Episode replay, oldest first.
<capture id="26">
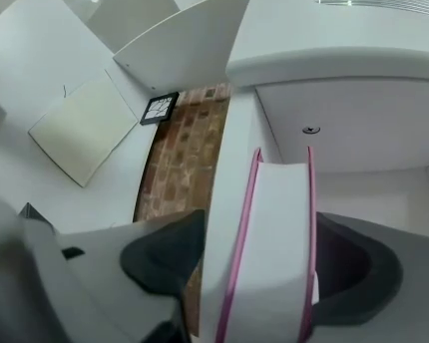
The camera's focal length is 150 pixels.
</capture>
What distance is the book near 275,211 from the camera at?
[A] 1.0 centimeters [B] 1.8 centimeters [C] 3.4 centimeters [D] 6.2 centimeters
[D]
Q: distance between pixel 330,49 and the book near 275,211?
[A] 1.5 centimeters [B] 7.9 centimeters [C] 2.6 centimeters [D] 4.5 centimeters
[B]
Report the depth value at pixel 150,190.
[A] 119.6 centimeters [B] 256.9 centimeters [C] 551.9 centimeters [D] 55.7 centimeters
[D]
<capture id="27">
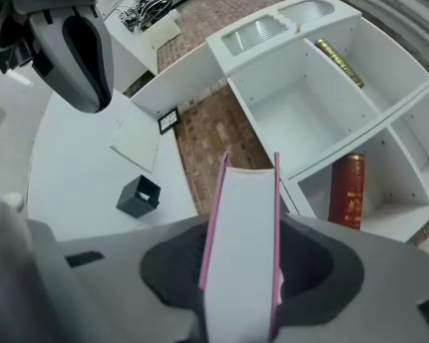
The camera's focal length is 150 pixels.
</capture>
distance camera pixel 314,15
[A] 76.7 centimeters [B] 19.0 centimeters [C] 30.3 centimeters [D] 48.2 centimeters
[C]
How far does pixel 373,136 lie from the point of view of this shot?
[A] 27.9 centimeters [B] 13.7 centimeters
[A]
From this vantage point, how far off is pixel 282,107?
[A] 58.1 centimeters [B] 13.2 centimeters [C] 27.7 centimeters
[A]
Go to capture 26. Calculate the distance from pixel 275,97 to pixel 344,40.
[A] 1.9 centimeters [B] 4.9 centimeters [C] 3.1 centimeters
[B]
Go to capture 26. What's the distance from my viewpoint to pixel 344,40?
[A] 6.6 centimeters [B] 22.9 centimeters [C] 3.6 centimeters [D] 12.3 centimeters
[C]
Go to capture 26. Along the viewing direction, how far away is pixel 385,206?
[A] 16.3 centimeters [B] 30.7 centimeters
[A]
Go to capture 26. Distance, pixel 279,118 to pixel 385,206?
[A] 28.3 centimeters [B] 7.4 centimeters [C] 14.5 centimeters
[A]
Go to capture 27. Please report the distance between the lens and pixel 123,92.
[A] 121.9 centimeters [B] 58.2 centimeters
[A]
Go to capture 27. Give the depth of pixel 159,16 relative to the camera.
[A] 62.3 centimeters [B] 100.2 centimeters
[B]
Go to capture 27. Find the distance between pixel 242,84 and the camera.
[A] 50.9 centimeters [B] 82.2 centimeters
[A]
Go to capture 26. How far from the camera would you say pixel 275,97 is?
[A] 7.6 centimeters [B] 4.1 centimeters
[A]
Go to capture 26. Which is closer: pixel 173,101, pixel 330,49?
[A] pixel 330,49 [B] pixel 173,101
[A]
